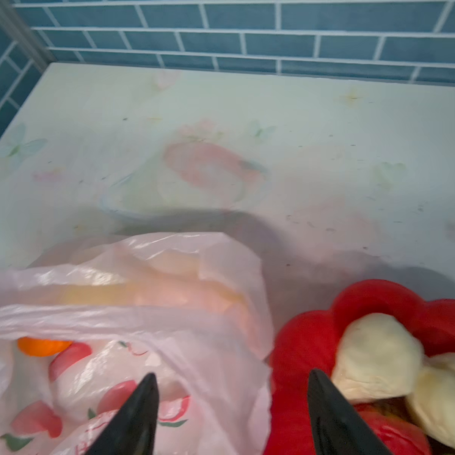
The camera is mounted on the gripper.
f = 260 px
Q: Could you work out how far sideways the hand needs to shift to line up with the red flower-shaped dish at 450,311? Use cm. Tell me briefly.
A: Estimate: 20.5 centimeters right.
Q: What is the forward (approach-axis) distance from the jaw tips to the red flower-shaped dish at 450,311? Use cm. Tell me briefly.
A: About 11.7 centimeters along the axis.
